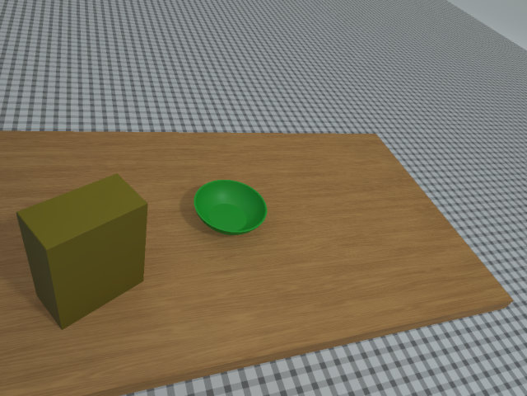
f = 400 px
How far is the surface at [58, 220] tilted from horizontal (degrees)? 0
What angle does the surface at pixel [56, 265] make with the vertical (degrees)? 0
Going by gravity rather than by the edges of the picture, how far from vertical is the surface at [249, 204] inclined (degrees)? 45
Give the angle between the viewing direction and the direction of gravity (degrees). 49
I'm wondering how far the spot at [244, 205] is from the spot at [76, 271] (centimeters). 34
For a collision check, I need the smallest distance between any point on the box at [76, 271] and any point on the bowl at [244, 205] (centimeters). 13
